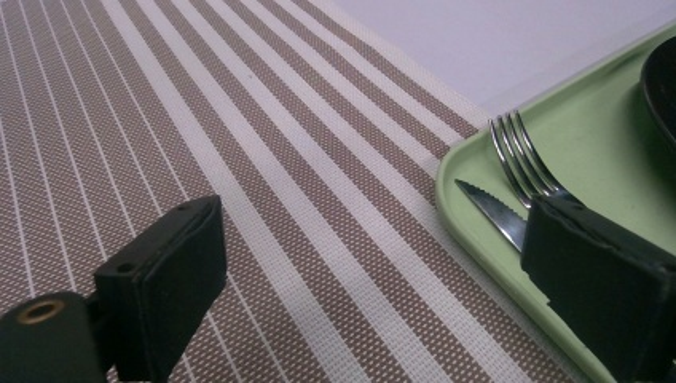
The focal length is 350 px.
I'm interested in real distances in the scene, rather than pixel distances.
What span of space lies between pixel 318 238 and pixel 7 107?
0.19 metres

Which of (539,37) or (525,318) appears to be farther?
(539,37)

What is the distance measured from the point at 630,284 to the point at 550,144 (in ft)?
0.46

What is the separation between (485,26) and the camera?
262mm

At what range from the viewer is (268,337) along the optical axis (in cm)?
12.5

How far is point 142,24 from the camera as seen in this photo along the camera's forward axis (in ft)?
0.81

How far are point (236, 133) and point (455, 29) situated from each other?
0.600 ft

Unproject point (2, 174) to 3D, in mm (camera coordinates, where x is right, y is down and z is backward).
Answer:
(-161, -8, -165)

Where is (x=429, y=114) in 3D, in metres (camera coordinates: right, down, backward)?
(0.052, -0.045, -0.199)

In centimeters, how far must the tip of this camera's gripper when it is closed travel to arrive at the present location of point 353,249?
3.7

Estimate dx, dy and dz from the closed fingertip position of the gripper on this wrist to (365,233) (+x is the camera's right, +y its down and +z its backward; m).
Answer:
(0.002, 0.011, -0.037)

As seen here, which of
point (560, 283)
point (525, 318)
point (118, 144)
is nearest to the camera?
point (560, 283)

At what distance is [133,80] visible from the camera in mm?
210

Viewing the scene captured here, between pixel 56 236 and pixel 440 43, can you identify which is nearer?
pixel 56 236

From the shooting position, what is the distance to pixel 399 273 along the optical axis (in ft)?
0.46

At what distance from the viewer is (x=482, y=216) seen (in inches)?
6.06

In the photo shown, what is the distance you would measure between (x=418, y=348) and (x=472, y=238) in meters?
0.05

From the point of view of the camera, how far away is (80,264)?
0.14 m

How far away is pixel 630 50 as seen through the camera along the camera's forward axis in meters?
0.23

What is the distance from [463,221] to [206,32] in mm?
215

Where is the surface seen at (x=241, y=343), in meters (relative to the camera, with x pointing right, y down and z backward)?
(-0.035, 0.054, -0.123)

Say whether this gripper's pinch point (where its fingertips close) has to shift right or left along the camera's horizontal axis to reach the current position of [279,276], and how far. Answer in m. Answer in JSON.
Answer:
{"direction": "left", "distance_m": 0.033}

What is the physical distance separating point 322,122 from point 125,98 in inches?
4.59

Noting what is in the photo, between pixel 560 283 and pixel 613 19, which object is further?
pixel 613 19

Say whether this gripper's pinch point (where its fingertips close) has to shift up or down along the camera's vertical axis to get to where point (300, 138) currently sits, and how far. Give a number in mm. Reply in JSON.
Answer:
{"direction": "up", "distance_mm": 36}

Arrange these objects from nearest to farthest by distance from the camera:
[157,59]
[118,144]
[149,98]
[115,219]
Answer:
[115,219], [118,144], [149,98], [157,59]

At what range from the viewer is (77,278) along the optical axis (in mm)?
135
